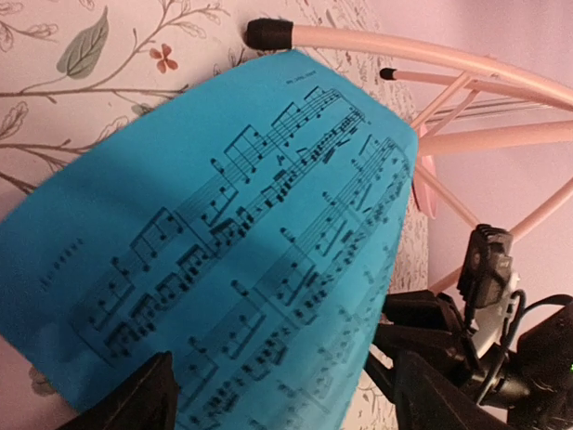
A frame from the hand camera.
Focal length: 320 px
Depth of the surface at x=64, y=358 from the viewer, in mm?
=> I'd say 73 mm.
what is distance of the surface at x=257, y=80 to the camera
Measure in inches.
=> 5.7 in or so.
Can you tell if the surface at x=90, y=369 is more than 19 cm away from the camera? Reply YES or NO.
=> NO
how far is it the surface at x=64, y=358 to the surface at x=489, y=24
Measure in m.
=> My estimate is 0.745 m.
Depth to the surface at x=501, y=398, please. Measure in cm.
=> The surface at x=501, y=398 sits about 19.9 cm away.
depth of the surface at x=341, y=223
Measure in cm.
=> Roughly 13.8 cm.
